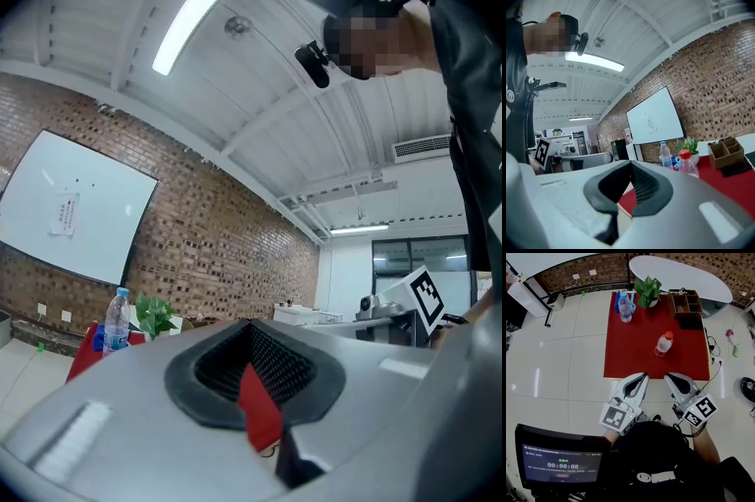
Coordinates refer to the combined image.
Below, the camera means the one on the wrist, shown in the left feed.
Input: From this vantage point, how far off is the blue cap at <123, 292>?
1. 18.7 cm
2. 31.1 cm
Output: 2
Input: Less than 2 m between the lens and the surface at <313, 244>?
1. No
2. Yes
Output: 1
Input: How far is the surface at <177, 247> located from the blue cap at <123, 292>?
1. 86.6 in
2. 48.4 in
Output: 2
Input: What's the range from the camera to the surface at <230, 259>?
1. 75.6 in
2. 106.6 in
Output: 1
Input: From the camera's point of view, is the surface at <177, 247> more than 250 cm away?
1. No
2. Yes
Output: 1
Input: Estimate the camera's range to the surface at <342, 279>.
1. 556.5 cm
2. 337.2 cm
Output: 2
